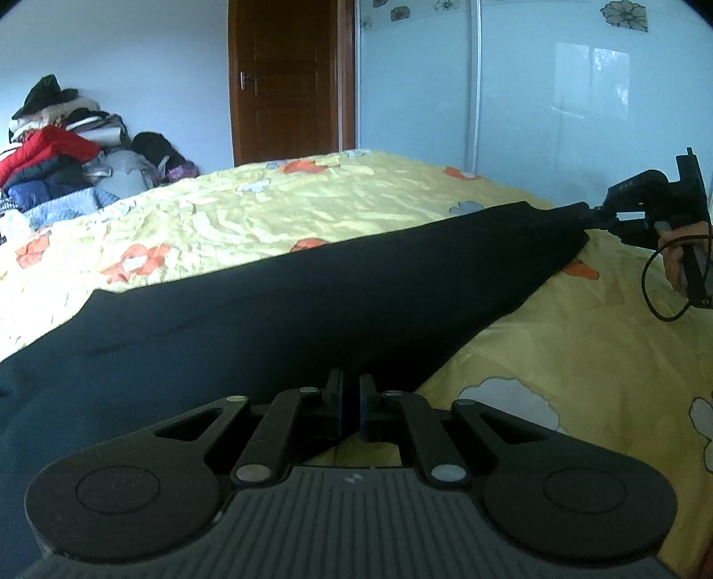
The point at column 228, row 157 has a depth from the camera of 2.192 metres.
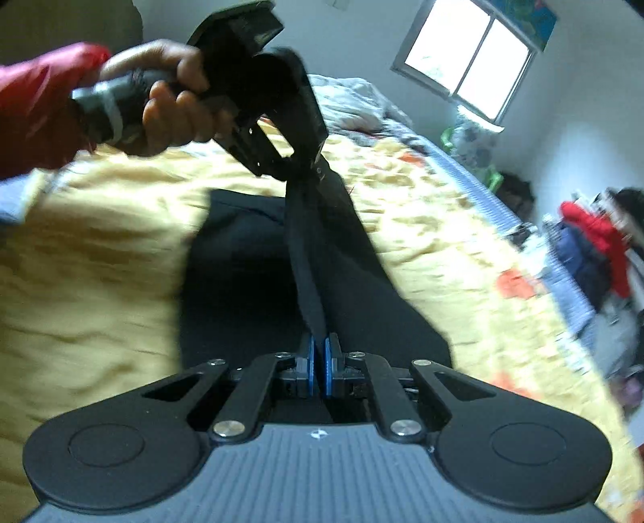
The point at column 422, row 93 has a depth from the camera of 1.879 metres.
